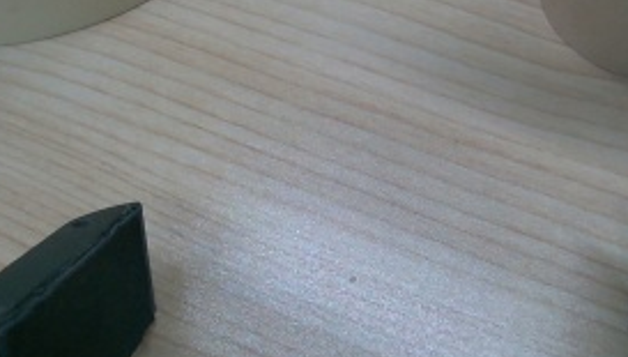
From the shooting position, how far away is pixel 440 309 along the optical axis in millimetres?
97

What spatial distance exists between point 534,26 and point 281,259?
88mm

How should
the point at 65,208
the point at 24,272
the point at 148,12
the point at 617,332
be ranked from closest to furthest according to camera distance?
the point at 24,272 → the point at 617,332 → the point at 65,208 → the point at 148,12

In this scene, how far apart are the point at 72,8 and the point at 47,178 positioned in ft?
0.144

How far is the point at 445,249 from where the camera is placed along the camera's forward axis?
0.102 m

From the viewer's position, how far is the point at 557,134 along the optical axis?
0.369ft

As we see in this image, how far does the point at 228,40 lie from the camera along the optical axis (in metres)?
0.131

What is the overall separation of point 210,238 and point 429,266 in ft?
0.151

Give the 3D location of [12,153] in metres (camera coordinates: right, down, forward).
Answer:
(-0.070, -0.006, 0.120)

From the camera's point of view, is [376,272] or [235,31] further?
[235,31]

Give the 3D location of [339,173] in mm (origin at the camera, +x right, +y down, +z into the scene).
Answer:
(6, -1, 112)

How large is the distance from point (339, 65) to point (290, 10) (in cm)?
2.3

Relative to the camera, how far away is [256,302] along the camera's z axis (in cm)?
10.1

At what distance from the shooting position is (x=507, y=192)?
4.21 inches

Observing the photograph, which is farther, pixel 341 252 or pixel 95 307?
pixel 341 252

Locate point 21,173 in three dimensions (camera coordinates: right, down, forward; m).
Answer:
(-0.066, -0.001, 0.118)

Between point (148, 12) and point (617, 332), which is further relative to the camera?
point (148, 12)

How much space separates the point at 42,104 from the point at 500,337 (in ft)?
0.384

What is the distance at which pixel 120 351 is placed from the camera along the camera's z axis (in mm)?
76

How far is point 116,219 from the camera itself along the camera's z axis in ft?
0.253

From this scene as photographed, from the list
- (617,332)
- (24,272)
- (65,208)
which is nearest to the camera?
(24,272)

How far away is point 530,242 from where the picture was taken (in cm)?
10.2
